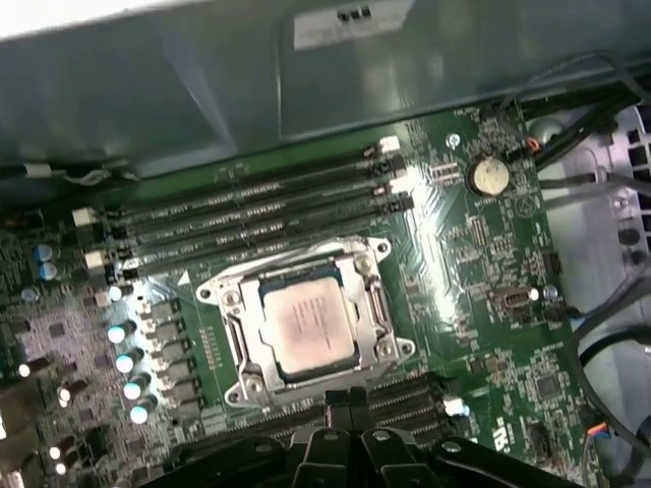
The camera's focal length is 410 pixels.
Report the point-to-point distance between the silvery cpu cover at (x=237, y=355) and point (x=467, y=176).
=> 15.4 centimeters
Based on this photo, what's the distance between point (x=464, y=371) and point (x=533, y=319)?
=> 4.9 centimeters
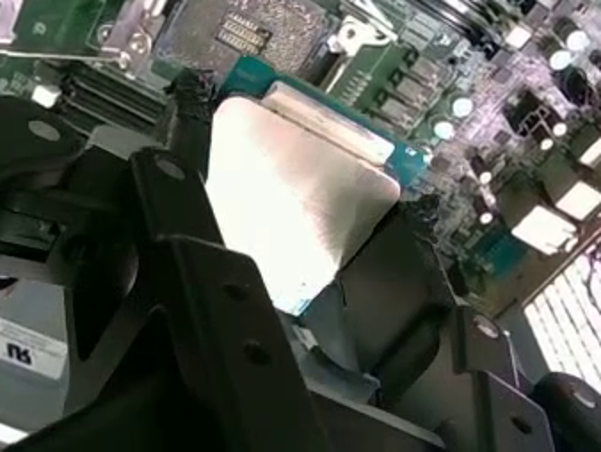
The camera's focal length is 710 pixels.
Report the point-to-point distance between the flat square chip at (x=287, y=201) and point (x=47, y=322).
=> 13.0 centimeters
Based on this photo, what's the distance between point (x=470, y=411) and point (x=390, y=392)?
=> 3.2 centimeters
